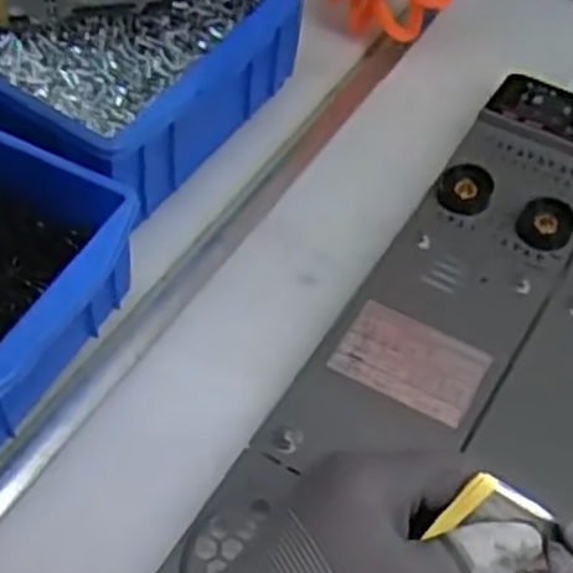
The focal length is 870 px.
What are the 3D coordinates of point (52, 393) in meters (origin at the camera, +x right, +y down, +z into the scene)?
(-0.130, 0.059, 0.472)

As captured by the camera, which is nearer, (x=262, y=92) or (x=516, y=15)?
(x=262, y=92)

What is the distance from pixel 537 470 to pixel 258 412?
143 millimetres

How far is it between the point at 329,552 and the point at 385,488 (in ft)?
0.12

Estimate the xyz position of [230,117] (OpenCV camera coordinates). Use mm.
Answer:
(-37, -105, 570)

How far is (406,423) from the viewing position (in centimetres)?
45.6

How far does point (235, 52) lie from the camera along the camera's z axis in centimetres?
52.0

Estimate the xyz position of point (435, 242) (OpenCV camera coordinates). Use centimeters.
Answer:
(8.6, -2.4, 53.3)

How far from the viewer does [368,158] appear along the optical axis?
577mm

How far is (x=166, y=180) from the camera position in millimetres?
531

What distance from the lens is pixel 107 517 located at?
417 mm

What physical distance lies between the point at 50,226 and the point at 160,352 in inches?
3.67

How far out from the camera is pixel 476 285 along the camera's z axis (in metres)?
0.52

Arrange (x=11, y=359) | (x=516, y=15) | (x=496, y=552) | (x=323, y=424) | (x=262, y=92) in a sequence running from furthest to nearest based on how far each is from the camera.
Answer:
(x=516, y=15)
(x=262, y=92)
(x=323, y=424)
(x=11, y=359)
(x=496, y=552)

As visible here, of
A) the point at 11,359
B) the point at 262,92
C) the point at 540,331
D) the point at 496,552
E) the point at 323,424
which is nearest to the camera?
the point at 496,552

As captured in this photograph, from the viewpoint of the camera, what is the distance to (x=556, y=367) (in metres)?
0.48

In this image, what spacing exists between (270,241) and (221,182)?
6.0 cm

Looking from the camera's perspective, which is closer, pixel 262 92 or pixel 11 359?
pixel 11 359

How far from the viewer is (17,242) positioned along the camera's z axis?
1.571 ft

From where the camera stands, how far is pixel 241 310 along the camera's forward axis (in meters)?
0.51

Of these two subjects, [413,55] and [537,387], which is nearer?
[537,387]

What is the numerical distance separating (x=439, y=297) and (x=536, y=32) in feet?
0.79

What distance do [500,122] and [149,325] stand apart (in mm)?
257
